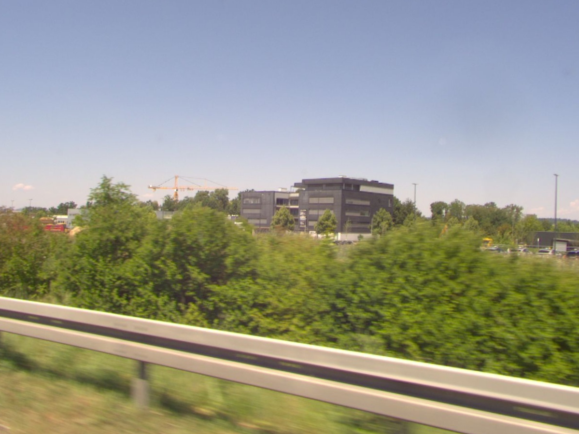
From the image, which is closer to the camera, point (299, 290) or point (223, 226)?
point (299, 290)

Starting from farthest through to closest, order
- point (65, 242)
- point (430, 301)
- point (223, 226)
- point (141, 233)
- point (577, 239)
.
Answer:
point (577, 239)
point (65, 242)
point (141, 233)
point (223, 226)
point (430, 301)

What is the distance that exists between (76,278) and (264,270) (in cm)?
895

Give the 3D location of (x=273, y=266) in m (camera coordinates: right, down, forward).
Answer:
(-0.55, 1.55, 15.53)

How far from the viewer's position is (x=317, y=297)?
14829 mm

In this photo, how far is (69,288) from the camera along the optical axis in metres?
20.1

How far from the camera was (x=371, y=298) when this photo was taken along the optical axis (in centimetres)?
1352

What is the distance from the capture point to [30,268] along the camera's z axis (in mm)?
22552

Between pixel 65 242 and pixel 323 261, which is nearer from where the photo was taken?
pixel 323 261

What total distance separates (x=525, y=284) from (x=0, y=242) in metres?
23.1

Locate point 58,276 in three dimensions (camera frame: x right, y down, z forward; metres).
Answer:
(-10.69, 2.66, 21.42)

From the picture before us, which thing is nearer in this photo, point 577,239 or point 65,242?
point 65,242

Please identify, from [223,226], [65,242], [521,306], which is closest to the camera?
[521,306]

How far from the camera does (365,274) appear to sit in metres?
13.8

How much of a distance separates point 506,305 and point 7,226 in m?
21.5

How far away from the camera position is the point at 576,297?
11638 millimetres

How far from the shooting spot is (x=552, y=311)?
11.8 m

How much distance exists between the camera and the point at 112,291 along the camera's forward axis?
18.4 meters

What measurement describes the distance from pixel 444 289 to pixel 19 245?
20.0 metres

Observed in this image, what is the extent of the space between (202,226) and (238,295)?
2542 mm

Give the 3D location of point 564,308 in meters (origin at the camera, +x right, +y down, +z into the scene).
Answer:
(6.33, 2.03, 11.33)

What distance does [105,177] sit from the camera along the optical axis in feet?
65.8

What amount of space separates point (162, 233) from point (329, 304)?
632cm
